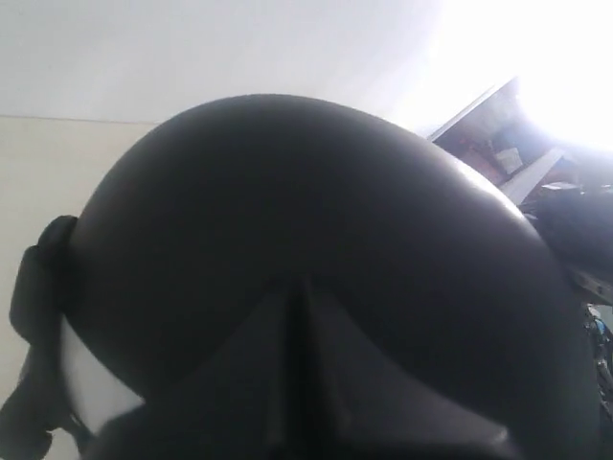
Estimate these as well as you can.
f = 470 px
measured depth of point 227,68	27.3 in
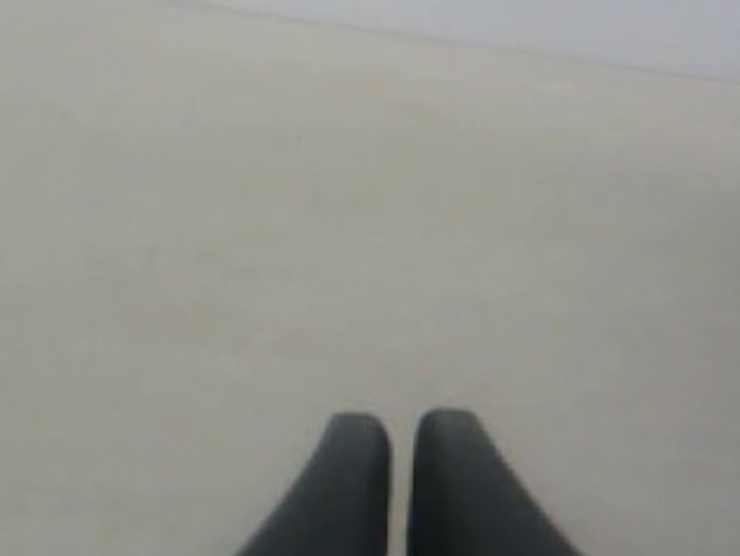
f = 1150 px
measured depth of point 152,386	16.3 in
